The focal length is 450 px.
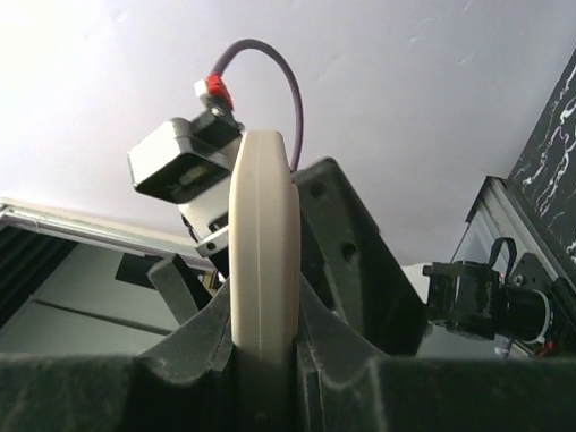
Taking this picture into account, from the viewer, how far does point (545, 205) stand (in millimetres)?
597

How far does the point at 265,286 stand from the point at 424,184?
760mm

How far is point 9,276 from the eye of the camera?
322.1 centimetres

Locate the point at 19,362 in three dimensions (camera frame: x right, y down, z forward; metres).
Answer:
(-0.021, 0.011, 0.033)

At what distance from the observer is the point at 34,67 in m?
0.762

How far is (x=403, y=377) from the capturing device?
0.034 m

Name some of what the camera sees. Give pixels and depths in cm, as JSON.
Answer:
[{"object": "cream phone case", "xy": [263, 229], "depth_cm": 8.1}]

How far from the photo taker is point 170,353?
0.079 m

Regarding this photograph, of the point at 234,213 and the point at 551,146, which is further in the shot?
the point at 551,146

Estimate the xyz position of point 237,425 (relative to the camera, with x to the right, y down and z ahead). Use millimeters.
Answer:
(-10, 41, 85)

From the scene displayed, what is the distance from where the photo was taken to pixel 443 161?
0.773 metres

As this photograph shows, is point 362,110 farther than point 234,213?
Yes

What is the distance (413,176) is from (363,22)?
0.274 metres

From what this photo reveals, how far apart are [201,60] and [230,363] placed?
719 millimetres

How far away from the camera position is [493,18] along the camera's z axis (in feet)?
2.138

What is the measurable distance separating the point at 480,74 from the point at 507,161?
0.153 m

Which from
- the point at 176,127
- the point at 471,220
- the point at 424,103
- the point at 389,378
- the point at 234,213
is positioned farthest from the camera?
the point at 471,220

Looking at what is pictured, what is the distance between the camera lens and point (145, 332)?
325.1 centimetres
